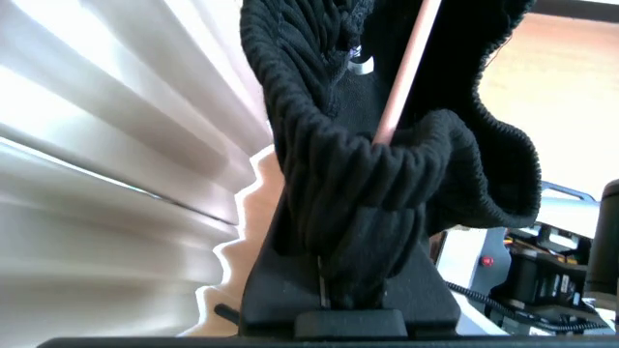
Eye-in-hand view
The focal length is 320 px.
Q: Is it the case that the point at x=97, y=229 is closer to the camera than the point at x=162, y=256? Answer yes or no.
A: Yes.
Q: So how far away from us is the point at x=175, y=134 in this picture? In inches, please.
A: ~35.1 inches.
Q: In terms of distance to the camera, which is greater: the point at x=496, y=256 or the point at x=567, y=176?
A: The point at x=567, y=176.
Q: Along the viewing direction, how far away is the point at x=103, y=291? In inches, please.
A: ~33.7 inches.
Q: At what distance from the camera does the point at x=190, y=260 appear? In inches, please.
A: ~45.2 inches.
